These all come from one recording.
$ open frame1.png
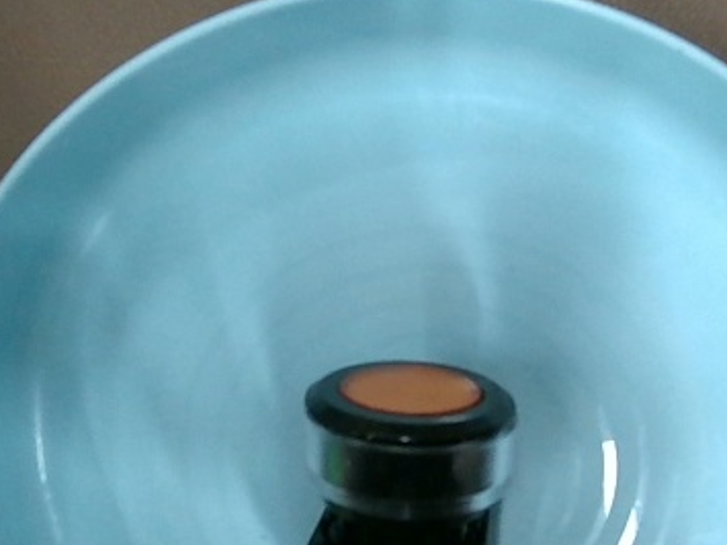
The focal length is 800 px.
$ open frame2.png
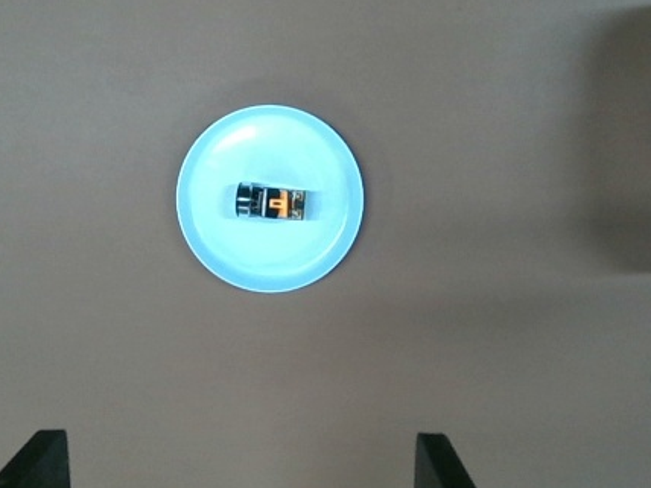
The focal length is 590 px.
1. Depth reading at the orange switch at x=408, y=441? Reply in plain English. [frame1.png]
4.6 inches from the camera.
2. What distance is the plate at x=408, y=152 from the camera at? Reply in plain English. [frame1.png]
Roughly 5.7 inches.
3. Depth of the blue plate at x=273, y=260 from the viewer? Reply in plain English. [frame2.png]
Somewhere near 23.9 inches.
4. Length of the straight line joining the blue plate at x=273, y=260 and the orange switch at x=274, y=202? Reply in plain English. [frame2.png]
I get 2.8 inches.
